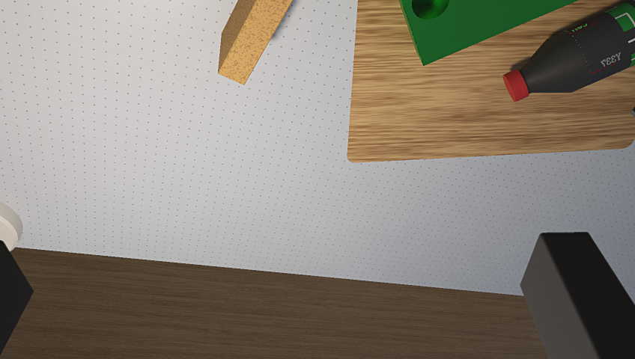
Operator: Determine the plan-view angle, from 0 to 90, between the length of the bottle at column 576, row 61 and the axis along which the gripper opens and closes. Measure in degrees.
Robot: 27
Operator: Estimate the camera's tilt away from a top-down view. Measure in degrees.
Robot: 43
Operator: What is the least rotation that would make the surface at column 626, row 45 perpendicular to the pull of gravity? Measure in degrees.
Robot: 23
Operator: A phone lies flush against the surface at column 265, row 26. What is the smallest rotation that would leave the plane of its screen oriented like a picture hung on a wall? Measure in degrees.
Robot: 90
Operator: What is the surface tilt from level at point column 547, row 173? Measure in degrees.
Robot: 0
